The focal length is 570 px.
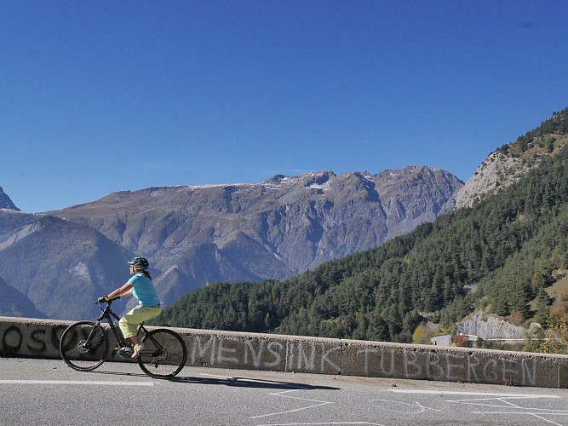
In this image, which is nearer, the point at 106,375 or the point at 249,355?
the point at 106,375

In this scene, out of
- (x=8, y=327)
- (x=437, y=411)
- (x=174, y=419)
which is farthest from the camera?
(x=8, y=327)

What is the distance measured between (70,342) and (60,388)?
6.19 feet

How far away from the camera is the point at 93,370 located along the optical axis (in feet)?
30.5

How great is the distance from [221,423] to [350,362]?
4.93 m

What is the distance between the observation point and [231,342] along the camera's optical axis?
10.8 m

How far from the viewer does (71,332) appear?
31.5ft

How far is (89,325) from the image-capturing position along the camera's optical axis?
967cm

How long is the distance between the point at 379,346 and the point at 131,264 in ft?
16.8

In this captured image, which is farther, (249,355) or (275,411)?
(249,355)

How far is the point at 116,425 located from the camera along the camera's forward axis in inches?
244

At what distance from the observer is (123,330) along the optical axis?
9.30 meters

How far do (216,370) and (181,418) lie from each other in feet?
12.4

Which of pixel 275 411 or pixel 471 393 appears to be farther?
pixel 471 393

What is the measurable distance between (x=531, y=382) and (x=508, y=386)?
59cm

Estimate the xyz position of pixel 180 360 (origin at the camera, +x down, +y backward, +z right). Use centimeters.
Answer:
(251, -962, -175)

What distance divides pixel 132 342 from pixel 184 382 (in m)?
1.15

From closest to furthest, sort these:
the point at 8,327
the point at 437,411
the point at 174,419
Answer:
the point at 174,419
the point at 437,411
the point at 8,327

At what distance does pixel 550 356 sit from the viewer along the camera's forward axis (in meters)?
11.9

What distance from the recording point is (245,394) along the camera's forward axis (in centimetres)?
845

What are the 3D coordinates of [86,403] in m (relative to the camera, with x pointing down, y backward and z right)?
(2.37, -7.04, -2.46)

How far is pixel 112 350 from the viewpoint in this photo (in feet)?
33.1

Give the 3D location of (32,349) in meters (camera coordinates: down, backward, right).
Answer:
(2.40, -9.95, -4.41)
